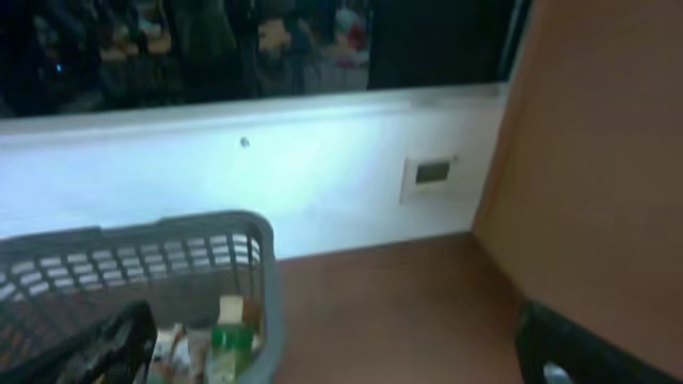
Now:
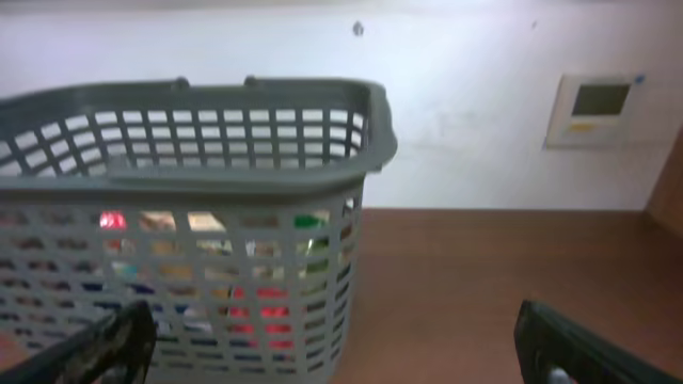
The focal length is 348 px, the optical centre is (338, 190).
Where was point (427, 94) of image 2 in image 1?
[308, 180]
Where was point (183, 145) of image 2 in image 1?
[106, 274]
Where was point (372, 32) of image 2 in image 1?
[257, 143]
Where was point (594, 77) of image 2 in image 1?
[427, 159]
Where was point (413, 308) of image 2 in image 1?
[313, 358]
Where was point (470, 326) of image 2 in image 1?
[351, 365]
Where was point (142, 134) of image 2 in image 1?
[64, 273]
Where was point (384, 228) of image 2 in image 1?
[288, 282]
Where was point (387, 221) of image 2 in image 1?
[290, 274]
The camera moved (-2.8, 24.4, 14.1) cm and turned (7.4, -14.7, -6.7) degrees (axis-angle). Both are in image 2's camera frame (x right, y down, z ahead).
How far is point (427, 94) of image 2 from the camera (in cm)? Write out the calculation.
Match in image 1: (308, 180)
Lens distortion: small
Without the rotation = (308, 180) rotated by (-7.4, 14.7, 6.7) degrees = (397, 227)
Parallax in y = 227 - 94 = 133 px
Pixels from centre = 227 - 190 = 37 px
Depth = (focal length × move down - pixels from centre × move ahead) / parallax = (348 × 24.4 - 37 × 14.1) / 133 = (8491.2 - 521.7) / 133 = 7969.5 / 133 = 59.9 cm
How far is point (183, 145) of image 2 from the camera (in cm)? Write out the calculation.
Match in image 1: (106, 274)
Lens distortion: small
Without the rotation = (106, 274) rotated by (-7.4, 14.7, 6.7) degrees = (204, 289)
Parallax in y = 289 - 145 = 144 px
Pixels from centre = 289 - 190 = 99 px
Depth = (focal length × move down - pixels from centre × move ahead) / parallax = (348 × 24.4 - 99 × 14.1) / 144 = (8491.2 - 1395.9) / 144 = 7095.3 / 144 = 49.3 cm
